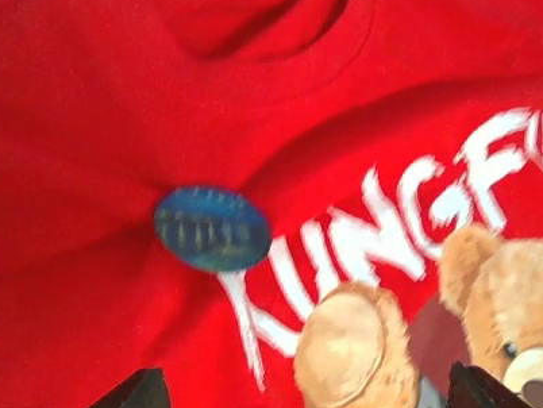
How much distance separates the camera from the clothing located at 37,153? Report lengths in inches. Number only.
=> 7.9
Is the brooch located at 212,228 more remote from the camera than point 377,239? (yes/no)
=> No.
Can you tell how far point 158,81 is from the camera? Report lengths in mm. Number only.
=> 227
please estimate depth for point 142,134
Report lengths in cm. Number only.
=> 22.1
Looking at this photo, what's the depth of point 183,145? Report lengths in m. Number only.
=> 0.227
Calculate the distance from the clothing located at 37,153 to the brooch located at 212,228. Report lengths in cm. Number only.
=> 7.1
